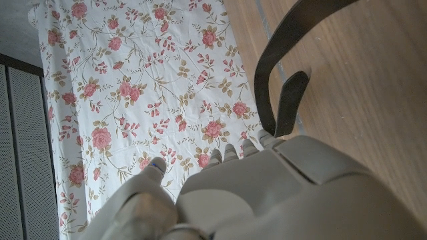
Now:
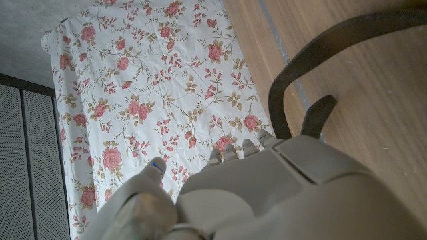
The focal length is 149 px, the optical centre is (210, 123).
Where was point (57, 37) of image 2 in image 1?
[45, 11]
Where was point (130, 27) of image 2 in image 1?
[123, 6]
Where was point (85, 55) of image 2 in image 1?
[75, 32]
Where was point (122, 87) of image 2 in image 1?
[113, 68]
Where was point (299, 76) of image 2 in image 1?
[281, 57]
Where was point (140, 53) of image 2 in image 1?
[133, 33]
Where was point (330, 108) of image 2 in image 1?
[304, 85]
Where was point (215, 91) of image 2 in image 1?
[206, 77]
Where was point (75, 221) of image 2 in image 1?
[63, 198]
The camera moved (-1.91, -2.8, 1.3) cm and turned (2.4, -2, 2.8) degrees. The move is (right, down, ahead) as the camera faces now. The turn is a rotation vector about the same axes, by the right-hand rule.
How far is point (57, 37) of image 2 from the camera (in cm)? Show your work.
Same point in image 1: (45, 11)
Lens distortion: small, but non-square pixels can throw off triangulation
Depth ~ 76.6 cm
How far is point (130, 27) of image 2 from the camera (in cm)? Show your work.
Same point in image 1: (123, 6)
Lens distortion: small, but non-square pixels can throw off triangulation
Depth ~ 68.6 cm
